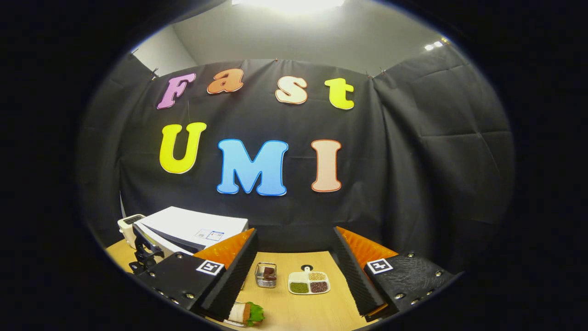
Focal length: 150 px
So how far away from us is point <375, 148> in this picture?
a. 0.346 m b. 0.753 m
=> b
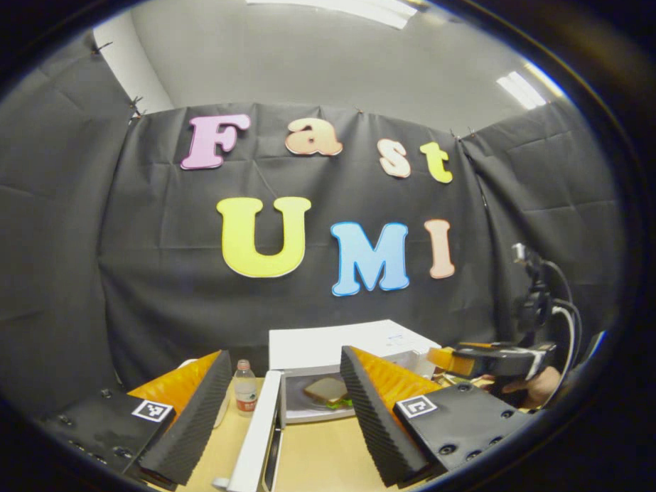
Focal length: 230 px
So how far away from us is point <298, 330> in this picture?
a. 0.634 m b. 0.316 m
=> a
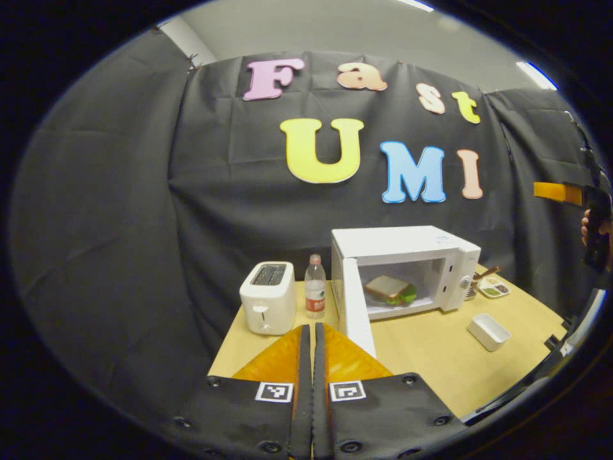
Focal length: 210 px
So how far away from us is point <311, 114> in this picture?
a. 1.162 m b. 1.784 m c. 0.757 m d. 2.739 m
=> c
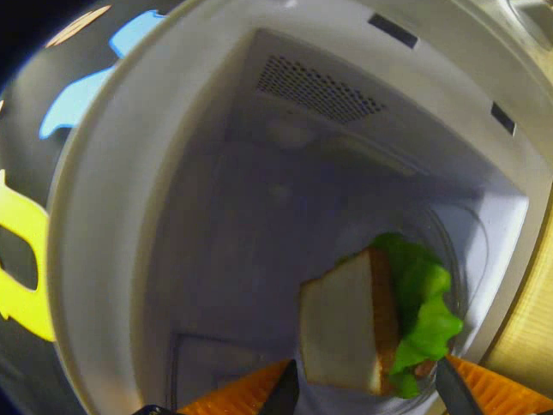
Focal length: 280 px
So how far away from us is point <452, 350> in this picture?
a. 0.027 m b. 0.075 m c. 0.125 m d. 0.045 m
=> c
